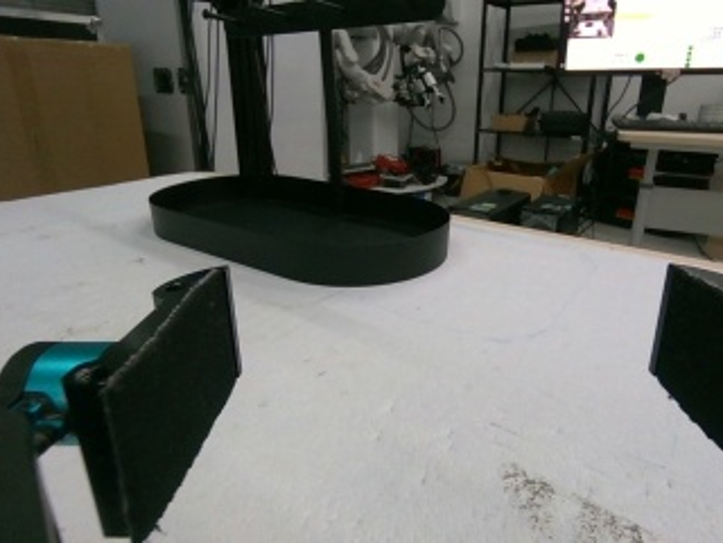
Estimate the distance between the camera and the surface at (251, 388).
23.0 centimetres.
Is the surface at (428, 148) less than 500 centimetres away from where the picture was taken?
Yes.
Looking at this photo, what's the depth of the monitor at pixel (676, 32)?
136.4 centimetres.
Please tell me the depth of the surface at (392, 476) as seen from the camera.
17.5 centimetres.
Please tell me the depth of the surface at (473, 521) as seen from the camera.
15.5 centimetres.
